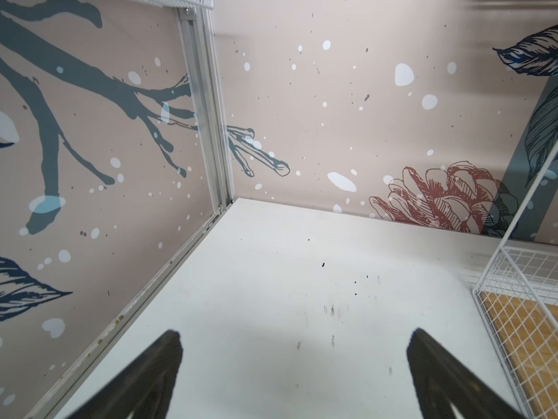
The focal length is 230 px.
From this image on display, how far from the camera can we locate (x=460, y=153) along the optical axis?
39.9 centimetres

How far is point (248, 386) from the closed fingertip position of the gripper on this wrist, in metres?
0.190

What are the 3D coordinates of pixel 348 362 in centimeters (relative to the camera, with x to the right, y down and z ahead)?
(7.6, 15.3, 25.3)

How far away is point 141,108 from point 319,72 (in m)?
0.289

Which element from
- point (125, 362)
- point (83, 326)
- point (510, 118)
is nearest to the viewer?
point (125, 362)

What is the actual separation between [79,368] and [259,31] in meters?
0.523

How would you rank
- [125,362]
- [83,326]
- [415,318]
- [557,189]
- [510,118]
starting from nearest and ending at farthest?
[125,362], [415,318], [83,326], [510,118], [557,189]

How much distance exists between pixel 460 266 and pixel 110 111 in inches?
21.25

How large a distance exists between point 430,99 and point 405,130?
57 millimetres

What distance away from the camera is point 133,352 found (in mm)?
272

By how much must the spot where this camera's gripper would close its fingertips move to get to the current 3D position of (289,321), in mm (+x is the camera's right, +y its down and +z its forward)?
(10, 80, 199)

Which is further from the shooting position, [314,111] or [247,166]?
[247,166]

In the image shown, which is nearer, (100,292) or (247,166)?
(100,292)

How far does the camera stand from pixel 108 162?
0.318 m

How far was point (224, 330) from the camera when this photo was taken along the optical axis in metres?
0.289

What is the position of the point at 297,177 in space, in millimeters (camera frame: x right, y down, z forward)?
(43, -66, 511)

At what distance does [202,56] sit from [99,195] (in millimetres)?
272

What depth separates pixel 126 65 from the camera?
12.55 inches

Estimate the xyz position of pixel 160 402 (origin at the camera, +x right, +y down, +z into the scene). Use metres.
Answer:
(-0.041, 0.063, 0.086)

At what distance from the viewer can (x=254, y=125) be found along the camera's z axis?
1.596 ft

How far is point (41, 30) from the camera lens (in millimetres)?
234

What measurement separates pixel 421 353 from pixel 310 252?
0.307 metres

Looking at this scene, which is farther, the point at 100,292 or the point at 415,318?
the point at 100,292

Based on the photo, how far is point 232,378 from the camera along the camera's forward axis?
24.8 centimetres

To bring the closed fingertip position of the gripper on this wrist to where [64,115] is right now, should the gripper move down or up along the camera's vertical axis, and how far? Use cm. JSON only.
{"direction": "up", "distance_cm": 14.4}

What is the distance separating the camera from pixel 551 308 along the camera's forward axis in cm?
27.6

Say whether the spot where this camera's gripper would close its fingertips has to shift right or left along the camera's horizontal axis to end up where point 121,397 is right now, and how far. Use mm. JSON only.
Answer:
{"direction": "left", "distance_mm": 47}
